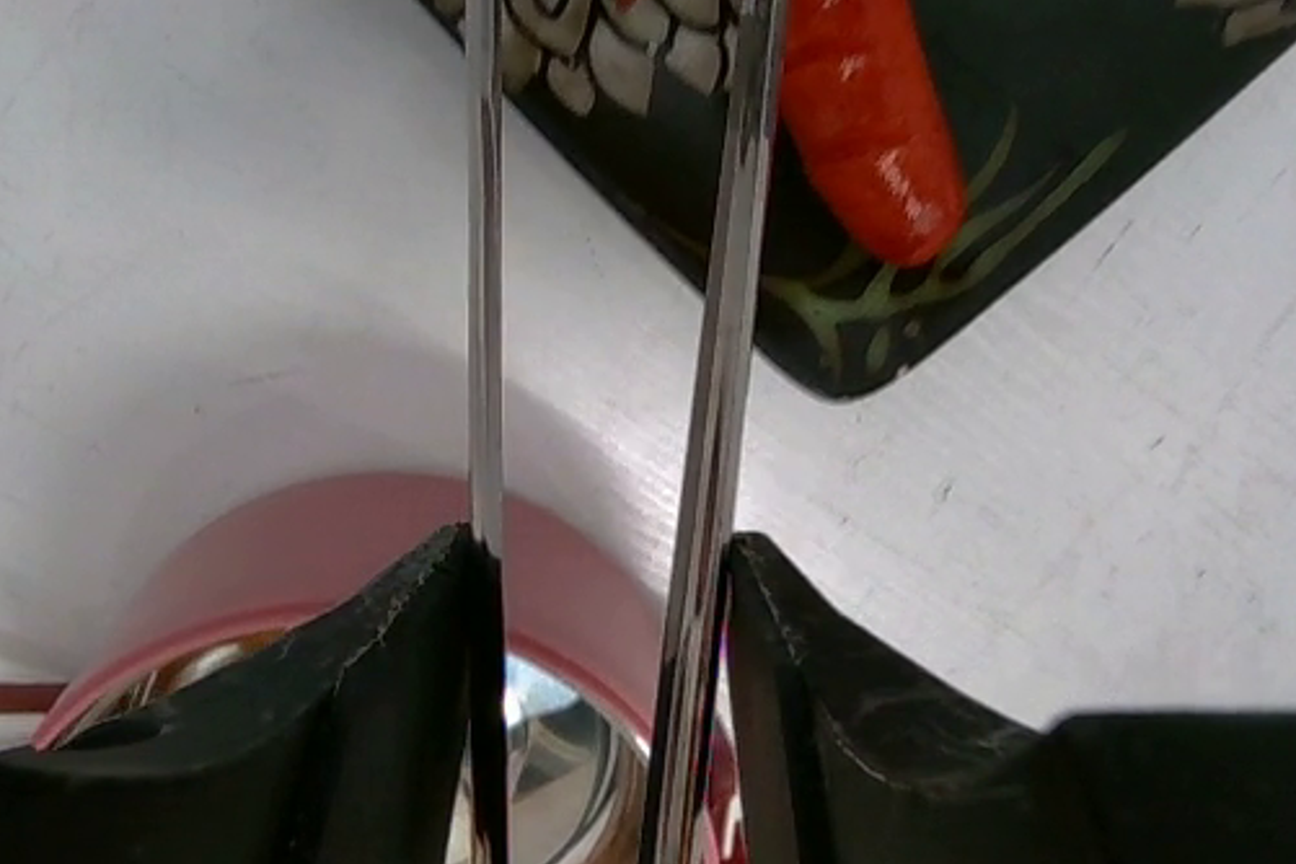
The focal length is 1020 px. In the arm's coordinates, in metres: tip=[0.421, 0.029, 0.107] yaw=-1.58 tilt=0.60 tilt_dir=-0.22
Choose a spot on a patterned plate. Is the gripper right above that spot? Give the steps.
Patterned plate: pixel (1103, 9)
Spot straight below the gripper: (563, 395)
Offset right in the picture: about 0.111 m
Offset up in the picture: about 0.083 m
Picture right, in the arm's axes = (cos(yaw), sin(yaw)) = (cos(-1.58), sin(-1.58)) = (-0.009, -1.000)
Picture up, in the arm's axes = (-sin(yaw), cos(yaw)) = (1.000, -0.009)
Move = offset right * picture right + offset up * picture up = 0.111 * (-0.009, -1.000) + 0.083 * (1.000, -0.009) = (0.082, -0.112) m
Goal = tip + move = (0.421, 0.029) + (0.082, -0.112) = (0.503, -0.083) m
Length of the move = sqrt(0.082^2 + (-0.112)^2) = 0.139 m
Lined up (within 0.02 m)? 0.139 >= 0.02, so no
